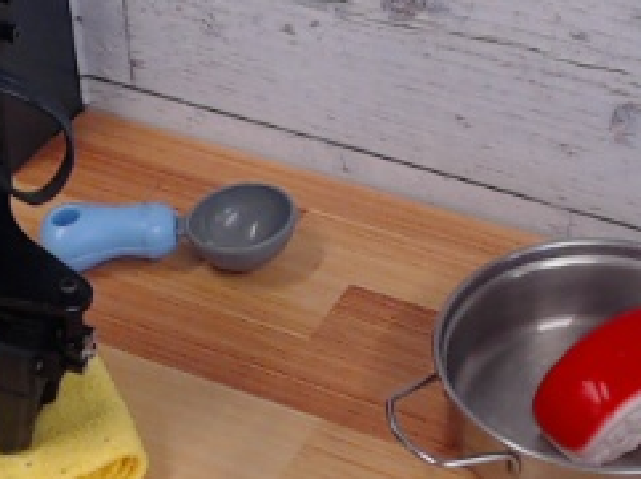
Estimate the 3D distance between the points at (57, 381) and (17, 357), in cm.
4.4
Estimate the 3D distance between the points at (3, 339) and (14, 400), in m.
0.022
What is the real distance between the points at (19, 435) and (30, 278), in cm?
5.6
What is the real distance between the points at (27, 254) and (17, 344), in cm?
2.5
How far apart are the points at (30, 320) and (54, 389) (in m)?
0.049
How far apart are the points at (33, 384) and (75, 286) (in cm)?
3.3
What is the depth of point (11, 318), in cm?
44.5
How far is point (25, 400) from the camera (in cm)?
45.7
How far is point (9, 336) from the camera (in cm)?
44.5
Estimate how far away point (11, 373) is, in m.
0.449
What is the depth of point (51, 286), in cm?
43.8
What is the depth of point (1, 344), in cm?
44.4
